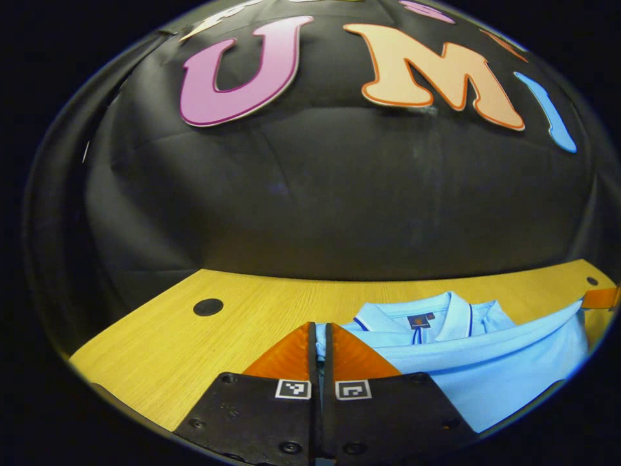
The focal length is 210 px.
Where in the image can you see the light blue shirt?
(480, 362)

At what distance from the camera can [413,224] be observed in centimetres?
28.8

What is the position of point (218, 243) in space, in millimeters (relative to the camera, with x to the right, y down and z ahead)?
(-179, 21, 374)

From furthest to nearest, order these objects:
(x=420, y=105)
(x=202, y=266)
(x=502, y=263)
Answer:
1. (x=202, y=266)
2. (x=502, y=263)
3. (x=420, y=105)

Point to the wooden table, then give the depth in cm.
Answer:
(182, 336), 19.2 cm

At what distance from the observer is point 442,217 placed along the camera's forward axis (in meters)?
0.274

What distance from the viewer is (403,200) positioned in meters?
0.280

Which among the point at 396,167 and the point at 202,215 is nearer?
the point at 396,167

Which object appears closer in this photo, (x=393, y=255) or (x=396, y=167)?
(x=396, y=167)

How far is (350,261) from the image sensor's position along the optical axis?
12.98 inches

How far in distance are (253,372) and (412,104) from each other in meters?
0.382

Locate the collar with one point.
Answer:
(428, 314)

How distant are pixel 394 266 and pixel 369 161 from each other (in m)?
0.195

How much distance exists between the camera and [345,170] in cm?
28.7

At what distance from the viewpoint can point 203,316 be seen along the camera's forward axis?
24.1 cm

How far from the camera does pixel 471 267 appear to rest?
0.947 ft

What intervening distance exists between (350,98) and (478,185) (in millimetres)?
255

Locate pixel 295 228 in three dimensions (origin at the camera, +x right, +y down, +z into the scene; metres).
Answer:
(-0.024, -0.008, 0.330)

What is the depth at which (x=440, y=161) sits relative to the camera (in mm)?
248

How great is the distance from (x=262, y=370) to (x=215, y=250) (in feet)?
1.144
